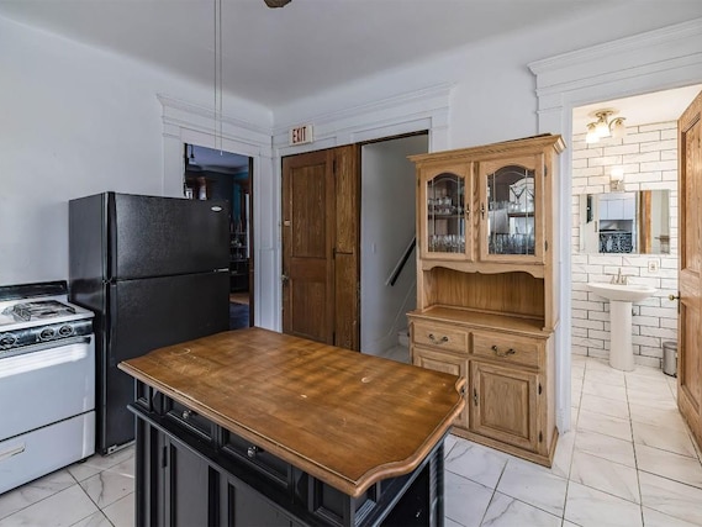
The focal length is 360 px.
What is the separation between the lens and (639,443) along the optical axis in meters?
2.31

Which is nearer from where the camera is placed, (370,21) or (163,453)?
(163,453)

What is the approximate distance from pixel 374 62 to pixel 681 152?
246 cm

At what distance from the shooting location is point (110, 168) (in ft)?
9.58

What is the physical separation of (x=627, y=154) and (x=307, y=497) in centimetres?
438

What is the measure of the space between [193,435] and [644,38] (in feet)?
10.1

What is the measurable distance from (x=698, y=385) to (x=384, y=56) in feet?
10.5

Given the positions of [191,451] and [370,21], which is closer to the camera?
[191,451]

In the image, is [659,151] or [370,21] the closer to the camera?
[370,21]

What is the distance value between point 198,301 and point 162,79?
2.01 metres

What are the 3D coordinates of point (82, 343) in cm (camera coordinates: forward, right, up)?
(226, -162, -48)

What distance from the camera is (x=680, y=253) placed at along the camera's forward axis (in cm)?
265

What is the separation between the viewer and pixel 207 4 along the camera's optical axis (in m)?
2.27

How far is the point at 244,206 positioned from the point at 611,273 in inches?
254

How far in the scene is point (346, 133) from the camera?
3490 millimetres

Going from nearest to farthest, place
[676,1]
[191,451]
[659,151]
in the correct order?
[191,451] → [676,1] → [659,151]

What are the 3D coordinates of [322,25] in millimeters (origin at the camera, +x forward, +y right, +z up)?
(2454, -188, 1603)

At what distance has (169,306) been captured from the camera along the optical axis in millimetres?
2541

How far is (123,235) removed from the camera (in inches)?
91.6

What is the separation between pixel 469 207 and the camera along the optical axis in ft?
7.73

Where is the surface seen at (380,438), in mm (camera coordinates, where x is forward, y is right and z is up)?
(929, 77, -449)

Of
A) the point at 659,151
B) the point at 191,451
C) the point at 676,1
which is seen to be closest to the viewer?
the point at 191,451

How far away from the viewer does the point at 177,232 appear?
258 cm
